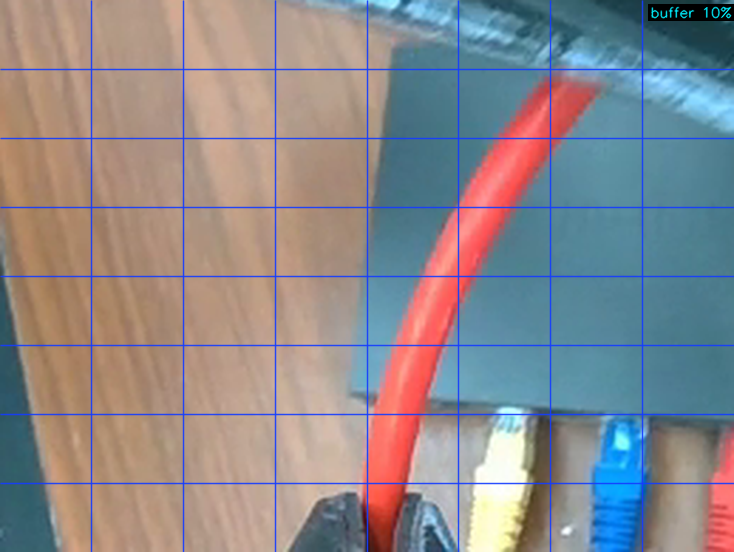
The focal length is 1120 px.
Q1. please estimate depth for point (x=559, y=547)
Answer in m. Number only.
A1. 0.29

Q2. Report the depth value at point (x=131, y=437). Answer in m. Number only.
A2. 0.34

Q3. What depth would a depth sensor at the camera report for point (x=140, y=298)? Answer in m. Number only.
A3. 0.36

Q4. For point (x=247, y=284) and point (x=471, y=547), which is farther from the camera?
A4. point (x=247, y=284)

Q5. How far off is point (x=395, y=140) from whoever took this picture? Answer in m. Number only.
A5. 0.31

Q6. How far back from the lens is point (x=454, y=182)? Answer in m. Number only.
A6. 0.30

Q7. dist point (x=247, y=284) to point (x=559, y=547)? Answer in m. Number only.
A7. 0.12

